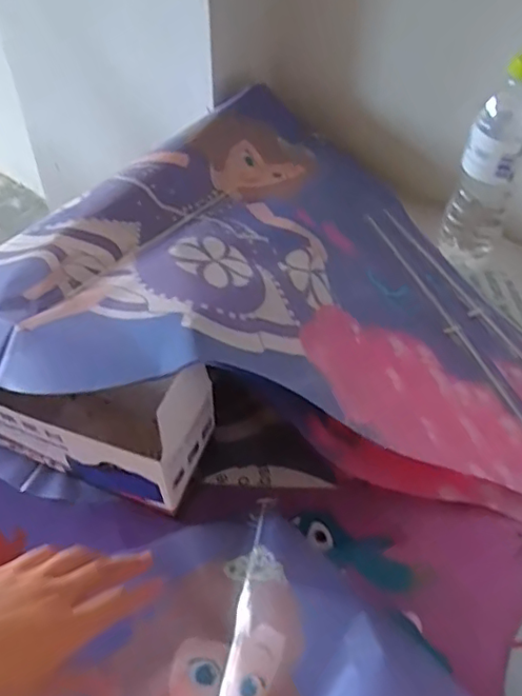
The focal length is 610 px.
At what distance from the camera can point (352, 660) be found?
0.40m

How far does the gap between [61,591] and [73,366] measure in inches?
5.75

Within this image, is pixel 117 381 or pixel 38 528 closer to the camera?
pixel 117 381

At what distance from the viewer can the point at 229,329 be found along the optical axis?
453 millimetres

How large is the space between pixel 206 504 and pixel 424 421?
19.4 centimetres

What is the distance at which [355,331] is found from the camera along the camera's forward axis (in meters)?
0.53

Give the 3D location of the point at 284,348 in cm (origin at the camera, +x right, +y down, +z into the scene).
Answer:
(1.8, 0.0, 47.1)

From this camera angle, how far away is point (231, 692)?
0.41 meters

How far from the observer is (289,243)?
22.22 inches

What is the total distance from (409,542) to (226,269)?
0.881 ft

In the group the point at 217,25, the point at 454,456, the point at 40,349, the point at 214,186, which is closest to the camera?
the point at 40,349

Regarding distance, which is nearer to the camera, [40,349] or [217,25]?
[40,349]

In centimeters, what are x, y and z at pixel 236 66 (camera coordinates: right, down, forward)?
(-3.2, -36.4, 78.2)

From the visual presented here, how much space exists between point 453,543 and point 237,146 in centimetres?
47.0

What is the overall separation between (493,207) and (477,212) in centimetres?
1.8

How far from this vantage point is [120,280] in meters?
0.50

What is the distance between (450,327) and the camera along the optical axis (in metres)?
0.59

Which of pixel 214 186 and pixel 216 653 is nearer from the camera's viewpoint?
pixel 216 653

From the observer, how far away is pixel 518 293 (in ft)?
2.20

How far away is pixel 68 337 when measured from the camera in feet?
1.46

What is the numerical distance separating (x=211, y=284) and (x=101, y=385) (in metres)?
0.13

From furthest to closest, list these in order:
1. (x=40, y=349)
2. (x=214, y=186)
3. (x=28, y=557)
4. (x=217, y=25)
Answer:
(x=217, y=25) → (x=214, y=186) → (x=40, y=349) → (x=28, y=557)

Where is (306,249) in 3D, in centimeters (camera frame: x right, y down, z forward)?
(4.3, -9.3, 56.6)
